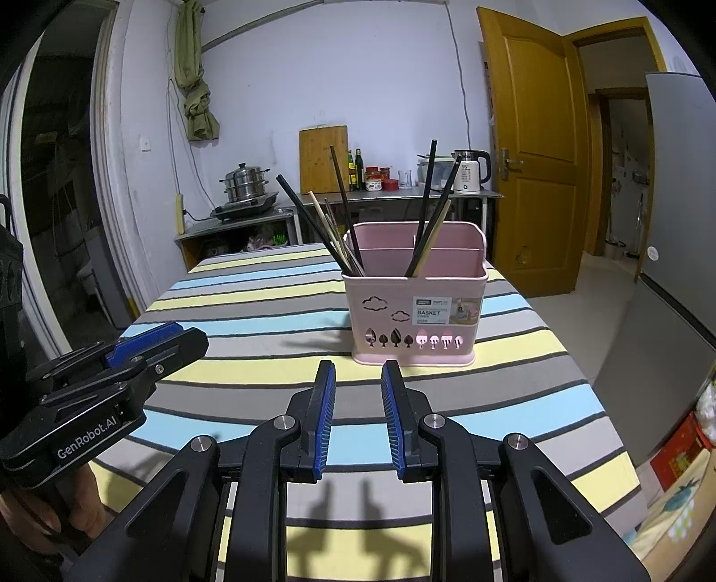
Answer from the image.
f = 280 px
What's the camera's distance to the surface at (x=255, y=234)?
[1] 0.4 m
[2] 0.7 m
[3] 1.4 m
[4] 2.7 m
[3]
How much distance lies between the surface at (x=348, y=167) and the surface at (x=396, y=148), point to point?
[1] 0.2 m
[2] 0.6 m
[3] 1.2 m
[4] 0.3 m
[4]
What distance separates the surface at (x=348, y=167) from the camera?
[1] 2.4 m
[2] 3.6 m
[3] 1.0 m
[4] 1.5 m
[4]
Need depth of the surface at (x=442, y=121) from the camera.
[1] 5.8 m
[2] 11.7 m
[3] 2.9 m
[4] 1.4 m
[4]
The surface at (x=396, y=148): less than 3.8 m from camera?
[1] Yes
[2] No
[1]
